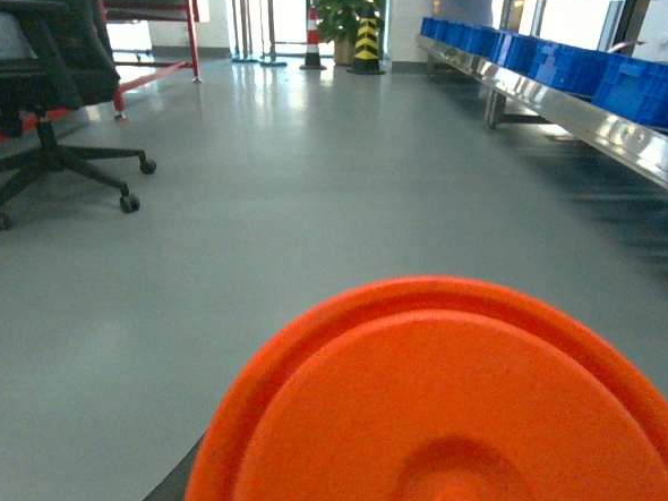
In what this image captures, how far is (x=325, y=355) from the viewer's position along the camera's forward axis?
80mm

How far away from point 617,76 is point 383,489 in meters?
1.628

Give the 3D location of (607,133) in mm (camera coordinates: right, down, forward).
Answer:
(781, -336, 1291)

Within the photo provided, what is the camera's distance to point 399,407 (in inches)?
3.03

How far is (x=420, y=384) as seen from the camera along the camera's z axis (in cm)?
7.7

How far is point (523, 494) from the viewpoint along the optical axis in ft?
0.241

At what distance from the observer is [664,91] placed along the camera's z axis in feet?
3.886

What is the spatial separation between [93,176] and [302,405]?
68.18 inches

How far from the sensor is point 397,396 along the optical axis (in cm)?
7.7

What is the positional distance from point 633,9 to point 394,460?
295.5cm

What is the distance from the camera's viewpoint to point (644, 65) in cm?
126.4

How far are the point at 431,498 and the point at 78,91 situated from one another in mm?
1635

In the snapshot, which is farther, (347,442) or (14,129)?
(14,129)

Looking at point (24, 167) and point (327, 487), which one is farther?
point (24, 167)

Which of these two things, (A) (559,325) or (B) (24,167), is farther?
(B) (24,167)

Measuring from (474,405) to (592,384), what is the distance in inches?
0.78

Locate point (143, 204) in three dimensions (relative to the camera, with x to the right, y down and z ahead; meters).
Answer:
(-0.667, -0.160, 1.619)

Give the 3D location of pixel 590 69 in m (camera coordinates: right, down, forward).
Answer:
(0.879, -0.622, 1.557)

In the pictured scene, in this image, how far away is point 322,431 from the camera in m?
0.077

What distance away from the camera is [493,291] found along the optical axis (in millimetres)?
78
